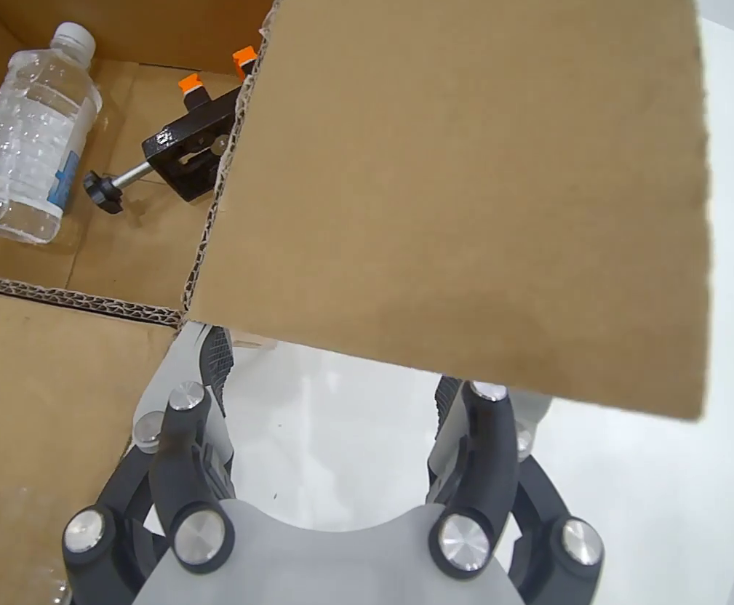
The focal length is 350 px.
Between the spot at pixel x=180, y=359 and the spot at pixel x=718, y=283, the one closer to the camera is the spot at pixel x=180, y=359.
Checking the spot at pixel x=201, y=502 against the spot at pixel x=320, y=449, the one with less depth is the spot at pixel x=201, y=502.
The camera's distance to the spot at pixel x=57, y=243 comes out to 27.3 centimetres.
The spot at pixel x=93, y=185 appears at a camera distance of 23.8 centimetres.
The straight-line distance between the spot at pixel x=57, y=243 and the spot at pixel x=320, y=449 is 28.1 centimetres.
